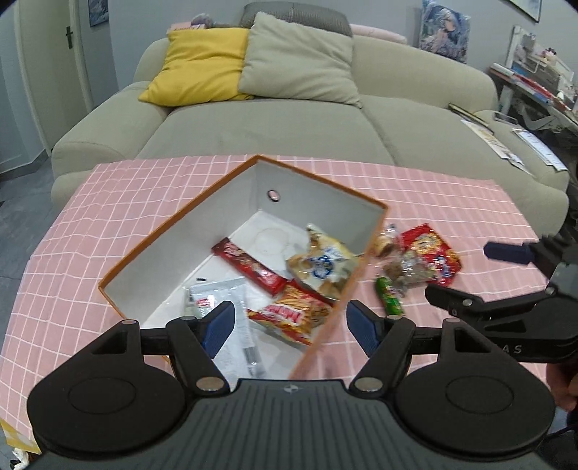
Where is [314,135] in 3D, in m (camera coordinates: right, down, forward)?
(0.064, -0.285, 0.684)

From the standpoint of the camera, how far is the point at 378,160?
0.644 metres

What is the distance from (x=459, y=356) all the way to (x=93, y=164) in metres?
0.852

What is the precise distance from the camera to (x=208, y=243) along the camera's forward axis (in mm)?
382

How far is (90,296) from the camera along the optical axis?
330 millimetres

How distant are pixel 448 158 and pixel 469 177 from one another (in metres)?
0.089

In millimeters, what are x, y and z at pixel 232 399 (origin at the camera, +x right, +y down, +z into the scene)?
(-14, 37, 55)

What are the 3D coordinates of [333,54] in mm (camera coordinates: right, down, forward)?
(169, -736, 866)

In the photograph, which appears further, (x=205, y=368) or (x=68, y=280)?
(x=68, y=280)

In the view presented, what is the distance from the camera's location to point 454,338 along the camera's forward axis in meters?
0.080

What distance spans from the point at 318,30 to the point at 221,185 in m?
0.961

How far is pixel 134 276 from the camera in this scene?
271 mm

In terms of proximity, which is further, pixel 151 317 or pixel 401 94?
pixel 401 94

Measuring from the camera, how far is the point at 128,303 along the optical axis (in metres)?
0.276

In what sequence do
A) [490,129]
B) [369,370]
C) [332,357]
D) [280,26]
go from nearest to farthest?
1. [369,370]
2. [332,357]
3. [280,26]
4. [490,129]

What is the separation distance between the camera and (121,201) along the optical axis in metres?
0.479

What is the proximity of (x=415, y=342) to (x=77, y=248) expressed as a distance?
0.537 meters

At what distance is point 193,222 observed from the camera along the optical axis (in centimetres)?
33.4

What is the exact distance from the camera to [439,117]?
0.914 metres

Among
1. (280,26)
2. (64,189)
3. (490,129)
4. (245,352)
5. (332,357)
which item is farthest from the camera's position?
(490,129)

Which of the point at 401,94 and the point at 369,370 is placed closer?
the point at 369,370

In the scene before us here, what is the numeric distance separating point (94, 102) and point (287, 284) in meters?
2.982
